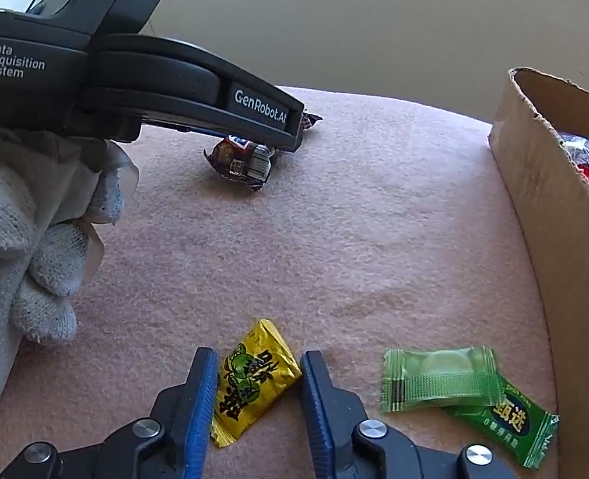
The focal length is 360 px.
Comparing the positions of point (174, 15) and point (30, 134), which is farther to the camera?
point (174, 15)

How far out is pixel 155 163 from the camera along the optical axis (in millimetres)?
208

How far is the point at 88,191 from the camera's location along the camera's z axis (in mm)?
107

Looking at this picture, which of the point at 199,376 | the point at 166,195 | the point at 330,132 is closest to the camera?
the point at 199,376

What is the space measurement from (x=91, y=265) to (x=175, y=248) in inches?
1.89

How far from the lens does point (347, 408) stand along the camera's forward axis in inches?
3.42

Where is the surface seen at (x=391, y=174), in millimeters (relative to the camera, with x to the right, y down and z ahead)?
(55, -37, 196)

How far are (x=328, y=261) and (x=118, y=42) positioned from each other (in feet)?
0.39

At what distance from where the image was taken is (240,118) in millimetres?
103

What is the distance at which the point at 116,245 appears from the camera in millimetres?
164

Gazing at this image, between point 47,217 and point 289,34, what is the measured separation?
0.63 meters

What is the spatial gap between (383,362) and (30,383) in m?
0.14

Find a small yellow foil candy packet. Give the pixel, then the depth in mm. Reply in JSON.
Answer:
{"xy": [252, 380], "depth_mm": 111}

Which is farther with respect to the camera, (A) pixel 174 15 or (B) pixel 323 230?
(A) pixel 174 15

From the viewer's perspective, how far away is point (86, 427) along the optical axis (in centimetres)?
10.3

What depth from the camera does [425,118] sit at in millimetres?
242

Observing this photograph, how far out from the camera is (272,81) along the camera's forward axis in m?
0.67

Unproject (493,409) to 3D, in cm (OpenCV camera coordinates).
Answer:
(7.2, 5.7, 10.2)
